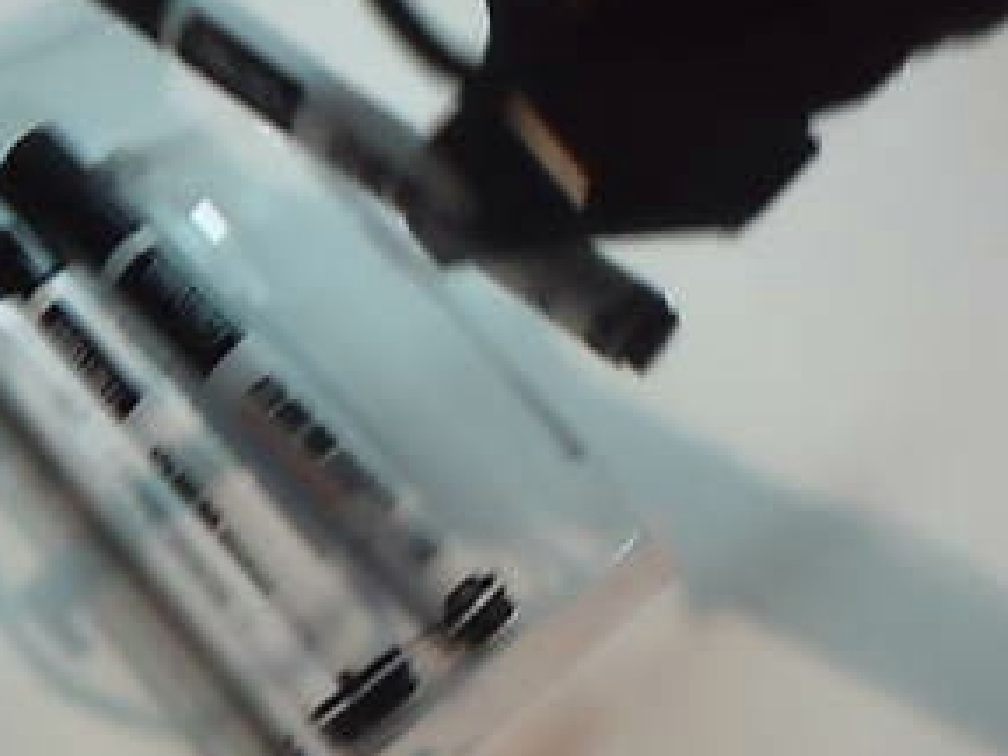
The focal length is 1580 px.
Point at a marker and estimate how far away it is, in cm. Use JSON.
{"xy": [68, 204], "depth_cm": 33.6}
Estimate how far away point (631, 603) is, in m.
0.358
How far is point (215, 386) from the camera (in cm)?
33.0
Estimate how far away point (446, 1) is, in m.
0.442
